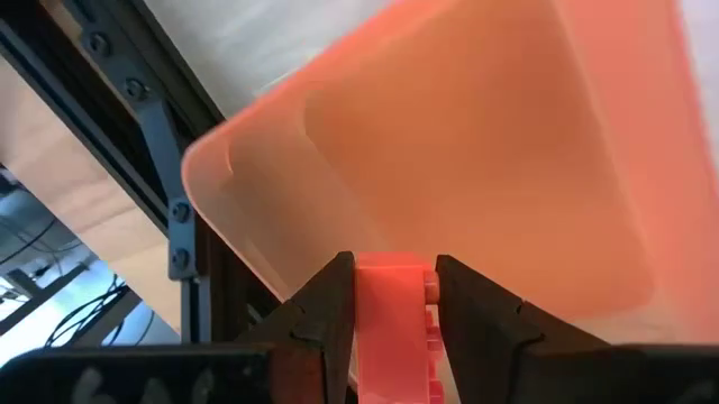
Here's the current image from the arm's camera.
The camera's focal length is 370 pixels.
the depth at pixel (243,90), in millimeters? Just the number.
170

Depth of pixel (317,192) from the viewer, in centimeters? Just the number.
18.7

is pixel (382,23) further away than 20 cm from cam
No

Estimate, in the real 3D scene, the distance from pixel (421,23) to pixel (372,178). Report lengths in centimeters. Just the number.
7.3

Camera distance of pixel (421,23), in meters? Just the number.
0.134

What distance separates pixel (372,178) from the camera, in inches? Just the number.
7.1

